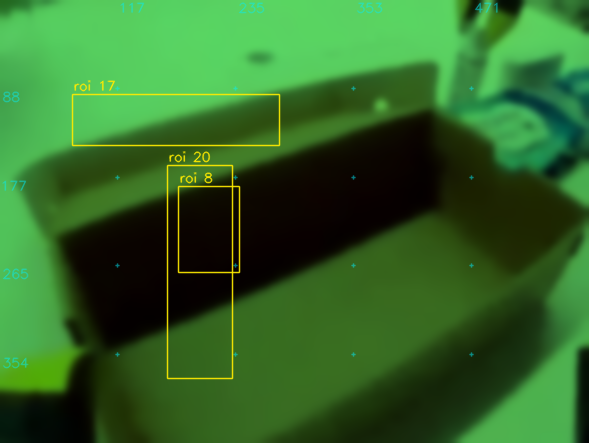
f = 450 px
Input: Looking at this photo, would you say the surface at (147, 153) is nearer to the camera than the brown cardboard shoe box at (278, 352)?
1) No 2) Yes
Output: 1
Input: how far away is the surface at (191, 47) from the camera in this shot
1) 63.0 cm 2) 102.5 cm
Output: 1
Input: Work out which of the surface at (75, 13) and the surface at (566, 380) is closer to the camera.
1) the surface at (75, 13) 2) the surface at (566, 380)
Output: 2
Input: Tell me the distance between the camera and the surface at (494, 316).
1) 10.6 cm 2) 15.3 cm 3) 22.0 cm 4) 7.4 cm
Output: 3
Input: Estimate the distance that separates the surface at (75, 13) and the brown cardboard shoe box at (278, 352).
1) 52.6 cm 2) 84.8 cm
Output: 2
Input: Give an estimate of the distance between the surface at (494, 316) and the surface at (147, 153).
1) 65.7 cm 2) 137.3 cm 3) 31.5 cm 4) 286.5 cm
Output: 3
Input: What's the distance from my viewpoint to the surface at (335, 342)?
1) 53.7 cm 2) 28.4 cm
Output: 2
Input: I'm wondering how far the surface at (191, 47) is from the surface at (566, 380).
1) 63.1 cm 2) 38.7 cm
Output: 1
